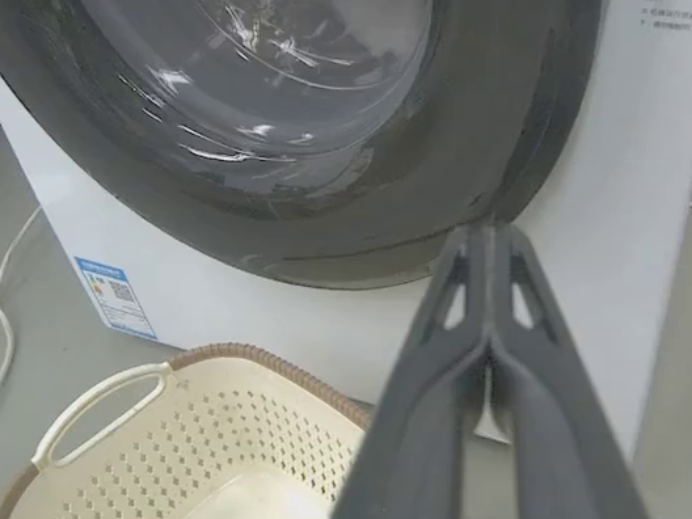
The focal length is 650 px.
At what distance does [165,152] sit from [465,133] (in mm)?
260

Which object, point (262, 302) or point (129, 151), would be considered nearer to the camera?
point (129, 151)

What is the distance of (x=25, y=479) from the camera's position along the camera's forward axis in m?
0.530

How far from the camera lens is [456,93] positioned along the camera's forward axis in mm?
338

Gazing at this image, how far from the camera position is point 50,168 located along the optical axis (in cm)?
66.4

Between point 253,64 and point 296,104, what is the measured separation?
4.6 cm

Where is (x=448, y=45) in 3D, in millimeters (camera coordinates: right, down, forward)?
(53, -112, 327)

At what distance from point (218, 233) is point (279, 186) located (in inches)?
3.31

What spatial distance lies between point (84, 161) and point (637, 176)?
0.438 metres

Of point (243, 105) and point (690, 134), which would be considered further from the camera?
point (243, 105)

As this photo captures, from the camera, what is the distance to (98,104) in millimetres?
527

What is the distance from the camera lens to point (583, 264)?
1.405 ft

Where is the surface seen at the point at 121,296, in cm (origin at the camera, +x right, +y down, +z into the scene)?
(-24.0, 3.9, 76.5)

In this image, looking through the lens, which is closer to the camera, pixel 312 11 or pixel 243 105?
pixel 312 11

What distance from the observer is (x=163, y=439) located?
0.616m

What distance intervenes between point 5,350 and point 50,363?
0.071 metres

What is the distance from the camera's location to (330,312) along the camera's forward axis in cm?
60.5

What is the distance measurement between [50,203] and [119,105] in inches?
8.92

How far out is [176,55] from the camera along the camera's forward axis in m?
0.531

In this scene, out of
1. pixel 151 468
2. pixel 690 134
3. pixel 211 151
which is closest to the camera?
pixel 690 134

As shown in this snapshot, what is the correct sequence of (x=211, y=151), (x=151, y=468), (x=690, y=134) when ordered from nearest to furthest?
(x=690, y=134) < (x=211, y=151) < (x=151, y=468)

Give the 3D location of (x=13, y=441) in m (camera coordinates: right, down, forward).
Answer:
(-0.345, 0.190, 0.766)

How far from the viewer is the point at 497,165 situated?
347 mm
